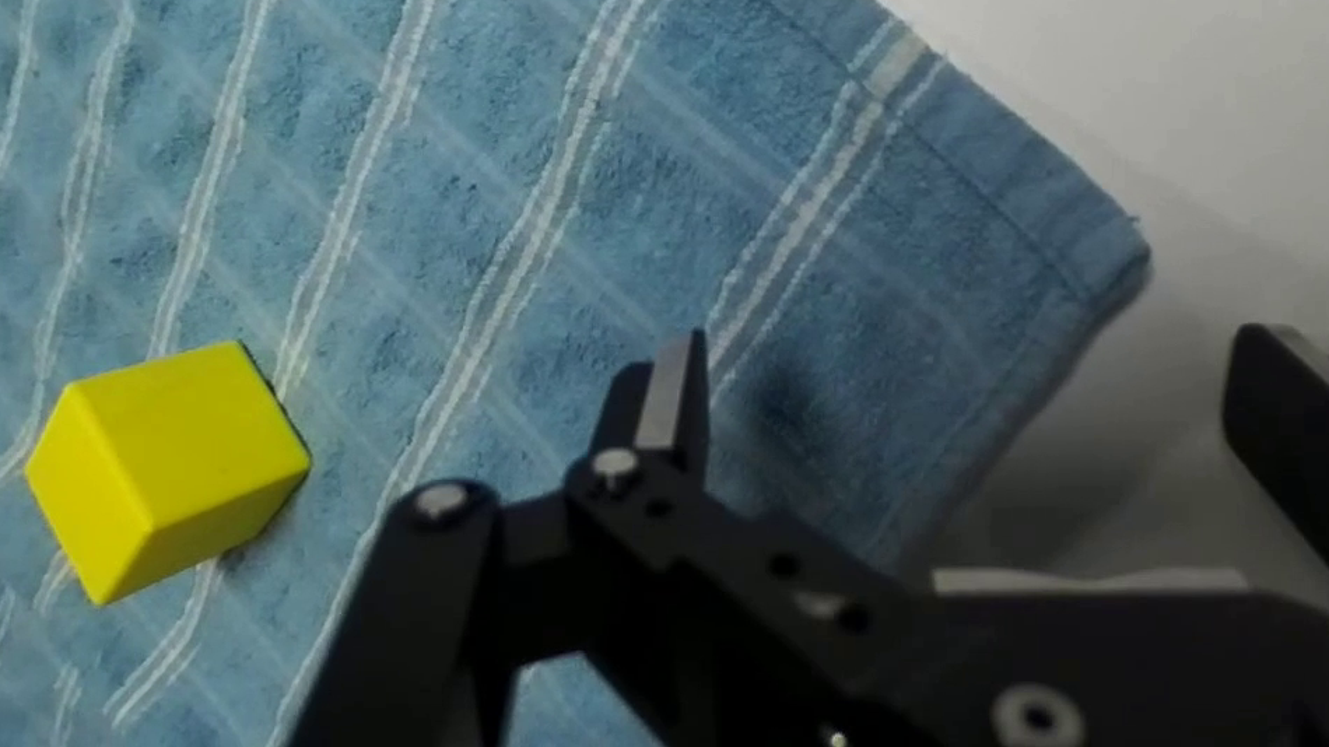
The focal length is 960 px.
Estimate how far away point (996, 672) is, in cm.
7.5
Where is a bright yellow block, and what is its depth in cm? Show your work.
Position in the image: (164, 470)
Opposite edges: (121, 369), (209, 557)
Size in pixels = sqrt((209 - 121)^2 + (557 - 369)^2) = 208 px
Physical size: about 6.2 cm
Distance = focal length * physical size / size in pixels = 960 * 6.2 / 208 = 28.6 cm
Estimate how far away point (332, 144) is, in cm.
26.7
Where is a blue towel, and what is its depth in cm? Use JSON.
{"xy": [418, 107], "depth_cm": 24.9}
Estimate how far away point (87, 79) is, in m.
0.327
